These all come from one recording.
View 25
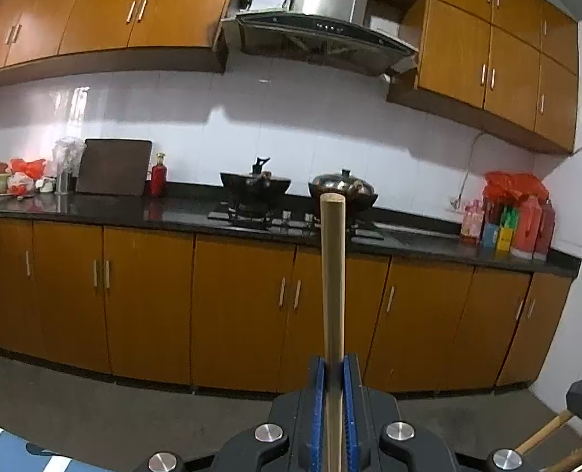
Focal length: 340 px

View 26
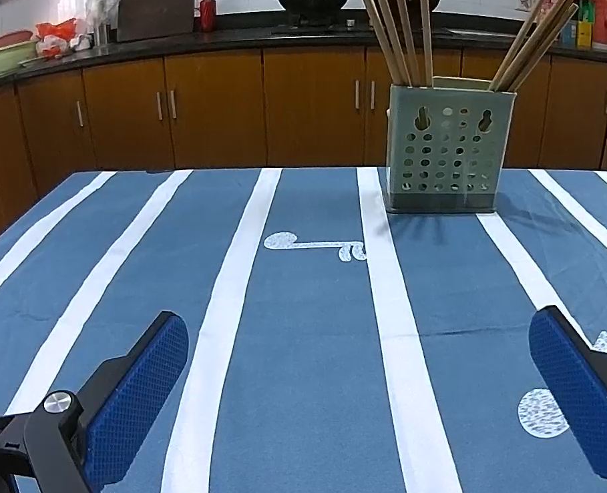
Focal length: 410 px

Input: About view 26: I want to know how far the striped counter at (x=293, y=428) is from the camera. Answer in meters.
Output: 0.231
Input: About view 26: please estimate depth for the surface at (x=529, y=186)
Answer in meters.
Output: 0.506
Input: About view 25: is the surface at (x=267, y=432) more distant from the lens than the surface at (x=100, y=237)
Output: nope
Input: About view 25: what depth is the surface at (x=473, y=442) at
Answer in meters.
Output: 1.189
